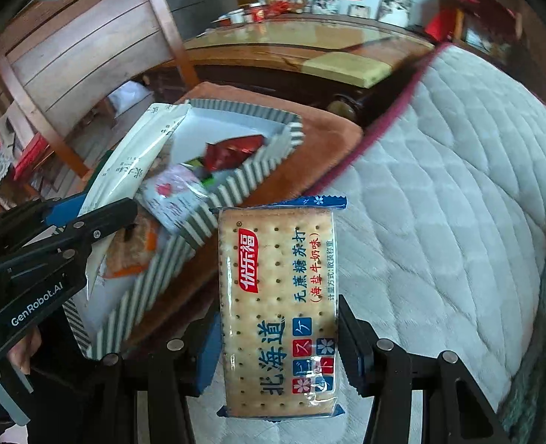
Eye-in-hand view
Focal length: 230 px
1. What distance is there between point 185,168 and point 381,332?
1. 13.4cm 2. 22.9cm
2.
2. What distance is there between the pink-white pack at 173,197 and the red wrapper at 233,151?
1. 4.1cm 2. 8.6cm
2.
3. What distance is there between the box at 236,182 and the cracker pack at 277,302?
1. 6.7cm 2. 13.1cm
2.
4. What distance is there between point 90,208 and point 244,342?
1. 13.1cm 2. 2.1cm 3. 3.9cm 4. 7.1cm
1.
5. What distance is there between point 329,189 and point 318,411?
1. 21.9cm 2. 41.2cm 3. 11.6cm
1.
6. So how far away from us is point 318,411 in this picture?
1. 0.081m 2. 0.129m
1.
